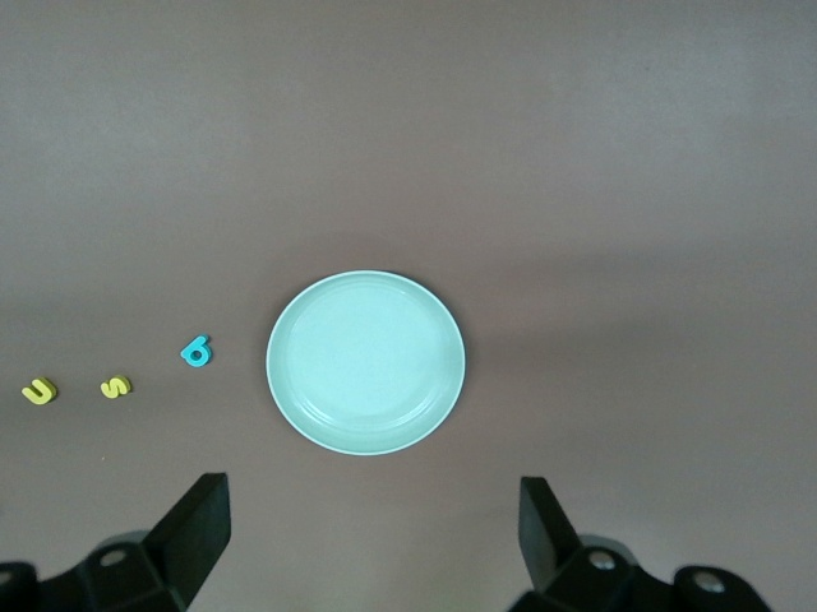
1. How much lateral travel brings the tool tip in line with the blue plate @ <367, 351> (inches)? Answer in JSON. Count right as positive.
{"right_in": -1.3}
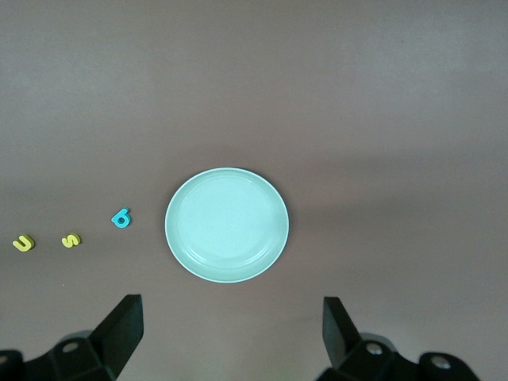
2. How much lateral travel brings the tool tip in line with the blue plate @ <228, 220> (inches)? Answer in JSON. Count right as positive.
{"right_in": -1.3}
